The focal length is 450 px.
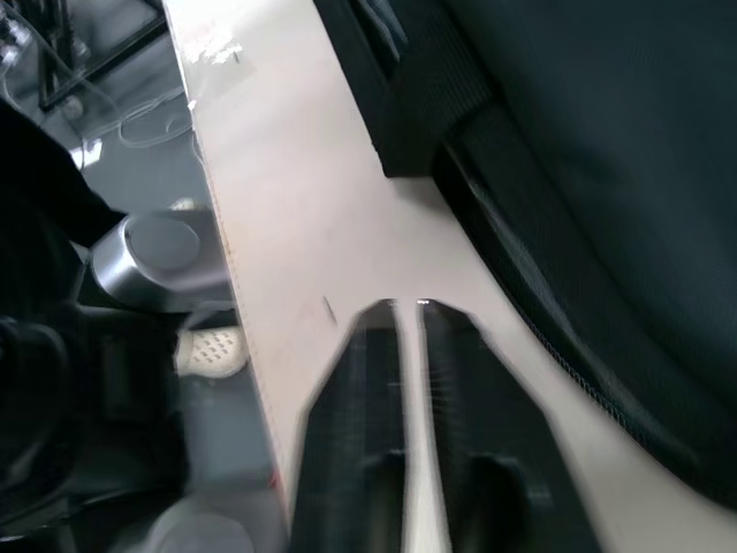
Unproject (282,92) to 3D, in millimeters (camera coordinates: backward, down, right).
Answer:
(-224, -90, -42)

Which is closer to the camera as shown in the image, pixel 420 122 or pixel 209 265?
pixel 420 122

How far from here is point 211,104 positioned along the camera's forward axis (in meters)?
0.241

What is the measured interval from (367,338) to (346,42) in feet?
0.472

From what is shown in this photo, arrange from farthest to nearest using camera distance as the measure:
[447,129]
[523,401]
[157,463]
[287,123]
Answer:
[157,463], [287,123], [447,129], [523,401]

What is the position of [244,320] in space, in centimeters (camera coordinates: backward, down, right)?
(-17.9, 1.8, -4.8)

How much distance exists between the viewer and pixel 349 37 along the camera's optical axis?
17.7 centimetres

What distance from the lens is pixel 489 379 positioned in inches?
2.73

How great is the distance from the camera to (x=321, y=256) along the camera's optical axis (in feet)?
0.568

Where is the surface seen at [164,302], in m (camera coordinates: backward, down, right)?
(-0.354, 0.022, -0.160)

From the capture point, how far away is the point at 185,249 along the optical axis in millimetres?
371

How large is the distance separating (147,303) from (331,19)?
25.8 centimetres

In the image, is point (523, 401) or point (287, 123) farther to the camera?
point (287, 123)

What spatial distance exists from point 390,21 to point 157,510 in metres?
0.303

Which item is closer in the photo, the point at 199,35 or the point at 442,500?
the point at 442,500

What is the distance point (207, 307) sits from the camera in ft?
1.267

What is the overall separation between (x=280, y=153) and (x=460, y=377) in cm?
16.2

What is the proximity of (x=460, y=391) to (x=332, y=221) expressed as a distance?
0.120 meters

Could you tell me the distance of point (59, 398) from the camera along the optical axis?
26.1cm

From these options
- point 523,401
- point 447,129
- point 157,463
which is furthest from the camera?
point 157,463

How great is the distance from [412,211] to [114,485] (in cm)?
25.2

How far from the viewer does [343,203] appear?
0.585ft

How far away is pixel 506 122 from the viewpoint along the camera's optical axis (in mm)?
120
